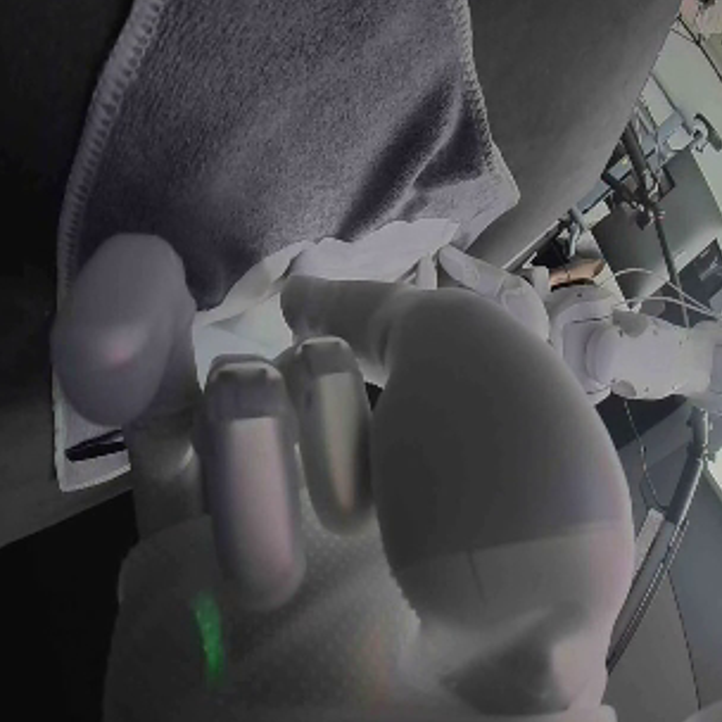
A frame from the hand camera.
Q: From where this photo was taken, how far away is the spot at pixel (431, 3)?
A: 2.6 inches
Q: What is the distance between the spot at pixel (568, 81) and the spot at pixel (440, 255), measured point to point?
A: 6.2 inches
Q: How far away does the spot at pixel (530, 27) sit from the point where this was shot?
A: 3.5 inches
Q: depth from camera for the spot at pixel (314, 39)
A: 2.4 inches
Q: From this vantage point, how far off is the spot at pixel (255, 229)?
A: 4.3 inches
Q: For the spot at pixel (440, 255) and the spot at pixel (383, 74), which is farther from the camera?
A: the spot at pixel (440, 255)
